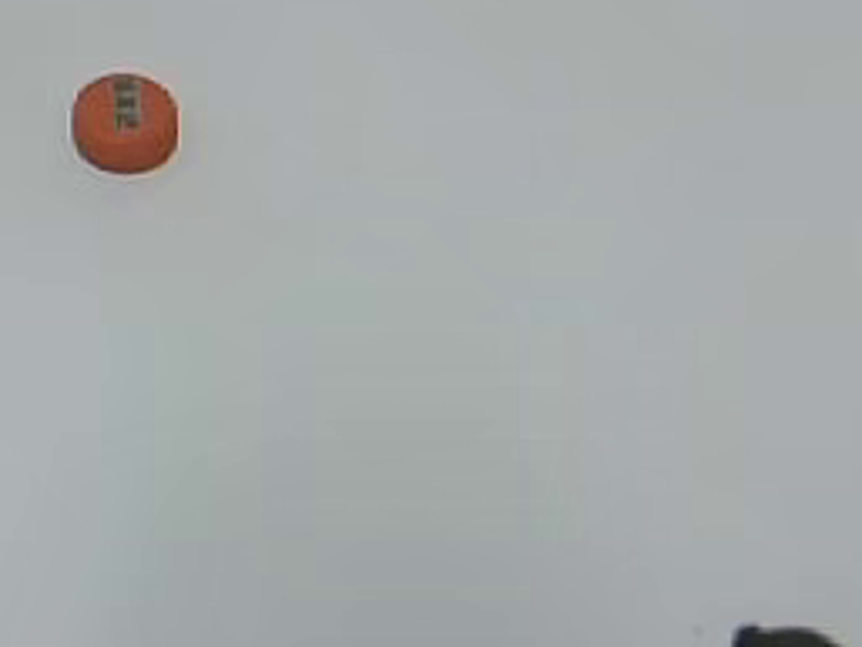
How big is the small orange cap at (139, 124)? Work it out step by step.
Real span: about 2.7 cm
Endpoints: (75, 124), (176, 124)
Span in pixels = 176 - 75 = 101 px
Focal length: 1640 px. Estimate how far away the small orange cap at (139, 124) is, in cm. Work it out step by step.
Distance from the camera = focal length * real span / span in pixels = 1640 * 2.7 / 101 = 43.8 cm
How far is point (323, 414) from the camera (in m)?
0.409
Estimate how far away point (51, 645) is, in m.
0.364
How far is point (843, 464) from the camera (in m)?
0.416
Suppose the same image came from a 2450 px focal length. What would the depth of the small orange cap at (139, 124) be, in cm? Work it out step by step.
Distance from the camera = focal length * real span / span in pixels = 2450 * 2.7 / 101 = 65.5 cm
